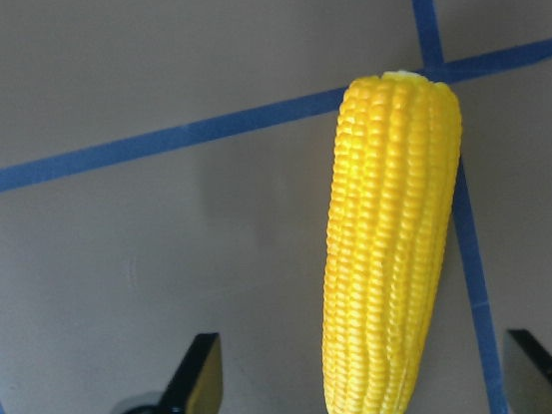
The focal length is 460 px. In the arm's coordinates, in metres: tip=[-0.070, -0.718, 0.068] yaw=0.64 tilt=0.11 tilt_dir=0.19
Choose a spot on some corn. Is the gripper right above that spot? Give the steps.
Corn: pixel (397, 139)
Spot straight below the gripper: (347, 311)
Gap right in the picture ≈ 0.019 m
Gap up in the picture ≈ 0.068 m
Picture right, in the arm's axes = (cos(yaw), sin(yaw)) = (cos(0.64), sin(0.64)) = (0.802, 0.597)
Picture up, in the arm's axes = (-sin(yaw), cos(yaw)) = (-0.597, 0.802)
Move = gap right * picture right + gap up * picture up = 0.019 * (0.802, 0.597) + 0.068 * (-0.597, 0.802) = (-0.025, 0.066) m
Target = tip + move = (-0.070, -0.718) + (-0.025, 0.066) = (-0.095, -0.652) m
Length of the move = sqrt((-0.025)^2 + 0.066^2) = 0.071 m
Lined up (within 0.02 m)? 0.071 >= 0.02, so no
